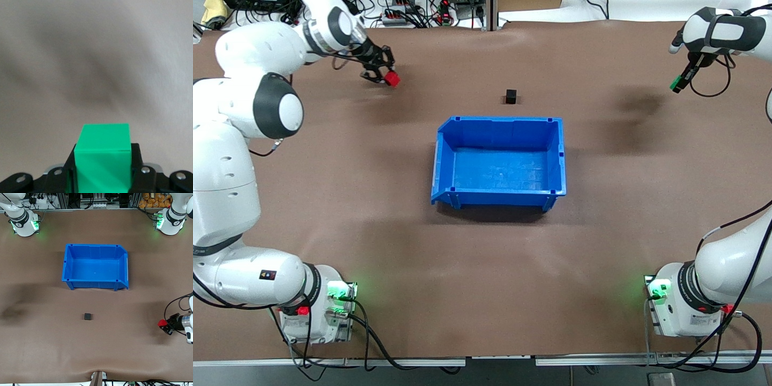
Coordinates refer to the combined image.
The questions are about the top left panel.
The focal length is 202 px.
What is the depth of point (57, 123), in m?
0.253
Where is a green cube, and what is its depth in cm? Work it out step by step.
Location: (103, 165)
Edges: (74, 159), (131, 159)
Span in pixels = 131 − 74 = 57 px
True span ≈ 3.5 cm
Distance from the camera = focal length × true span / span in pixels = 202 × 3.5 / 57 = 12.4 cm
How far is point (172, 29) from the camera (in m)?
0.226
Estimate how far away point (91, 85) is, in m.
0.243
